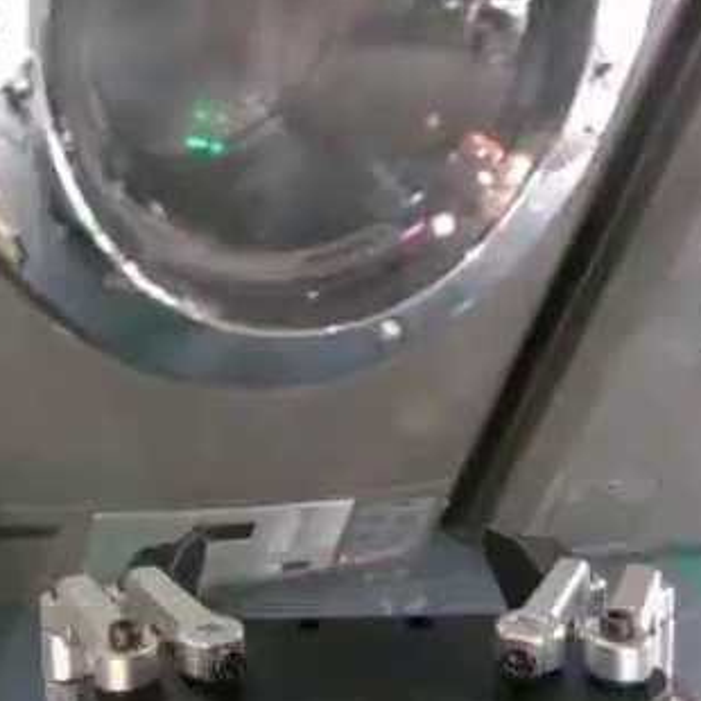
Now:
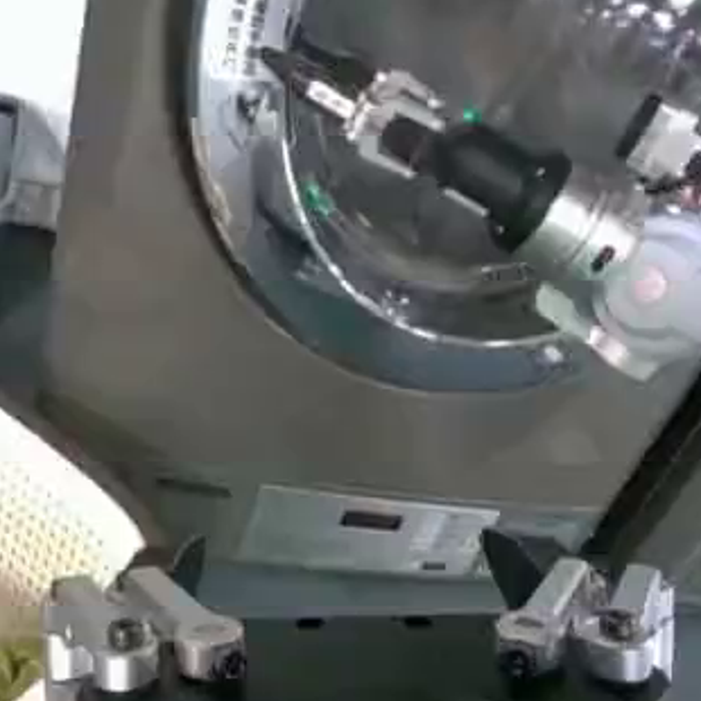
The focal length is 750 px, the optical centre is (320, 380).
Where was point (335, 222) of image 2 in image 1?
[130, 218]
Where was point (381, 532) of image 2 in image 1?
[233, 542]
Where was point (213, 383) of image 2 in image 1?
[18, 413]
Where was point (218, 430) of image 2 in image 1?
[33, 464]
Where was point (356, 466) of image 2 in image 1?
[196, 478]
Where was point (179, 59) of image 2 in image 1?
out of view
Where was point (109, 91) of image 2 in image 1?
out of view
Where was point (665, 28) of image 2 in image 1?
out of view
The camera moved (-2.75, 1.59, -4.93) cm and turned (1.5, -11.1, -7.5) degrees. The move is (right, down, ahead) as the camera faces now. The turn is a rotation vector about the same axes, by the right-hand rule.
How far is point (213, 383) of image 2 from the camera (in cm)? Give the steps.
In image 1: (18, 413)
Lens distortion: small
Corrected for the turn = (18, 413) rotated by (-1.5, 11.1, 7.5) degrees = (173, 402)
Disparity in x = 173 - 213 = -40 px
Pixels from centre = 173 - 320 = -147 px
Depth = (focal length * move right - pixels from centre * move ahead) / disparity = (750 * (-2.75) - (-147) * (-4.93)) / (-40) = (-2062.5 - 724.71) / (-40) = -2787.21 / (-40) = 69.7 cm
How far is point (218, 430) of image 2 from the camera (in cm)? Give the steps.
In image 1: (33, 464)
Lens distortion: small
Corrected for the turn = (33, 464) rotated by (-1.5, 11.1, 7.5) degrees = (180, 452)
Disparity in x = 180 - 218 = -38 px
Pixels from centre = 180 - 320 = -140 px
Depth = (focal length * move right - pixels from centre * move ahead) / disparity = (750 * (-2.75) - (-140) * (-4.93)) / (-38) = (-2062.5 - 690.2) / (-38) = -2752.7 / (-38) = 72.4 cm
